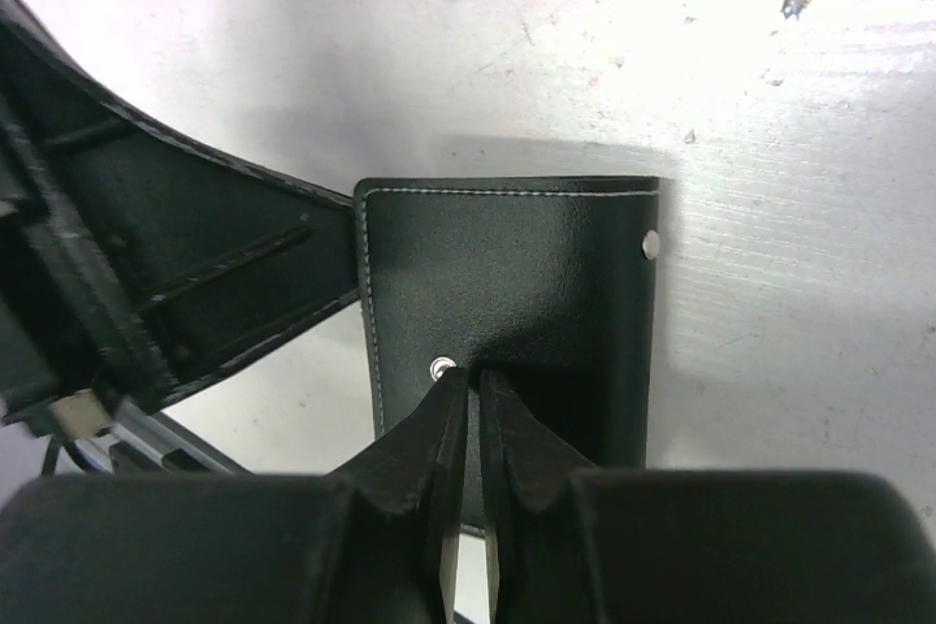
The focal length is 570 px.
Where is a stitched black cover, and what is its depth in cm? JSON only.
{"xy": [508, 276], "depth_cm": 13.9}
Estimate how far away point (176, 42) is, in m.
0.24
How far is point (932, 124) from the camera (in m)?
0.10
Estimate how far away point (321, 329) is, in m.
0.23
